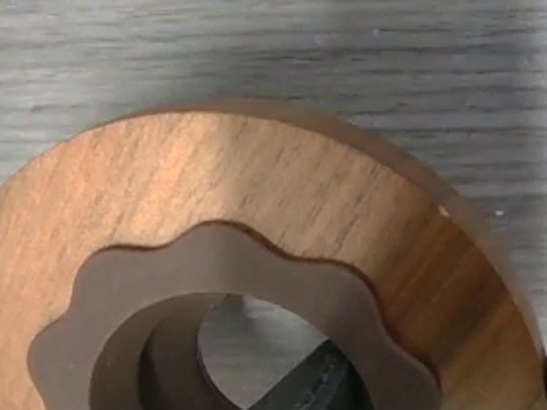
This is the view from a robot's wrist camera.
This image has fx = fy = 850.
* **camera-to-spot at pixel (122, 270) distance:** 13.2 cm
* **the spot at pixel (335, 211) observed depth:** 12.0 cm
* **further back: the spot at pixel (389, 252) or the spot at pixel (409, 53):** The spot at pixel (409, 53)
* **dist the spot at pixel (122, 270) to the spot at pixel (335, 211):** 3.4 cm
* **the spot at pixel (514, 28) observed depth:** 15.1 cm
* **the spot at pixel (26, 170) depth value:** 13.4 cm
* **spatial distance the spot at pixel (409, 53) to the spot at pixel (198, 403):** 7.5 cm
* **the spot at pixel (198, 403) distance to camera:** 15.9 cm
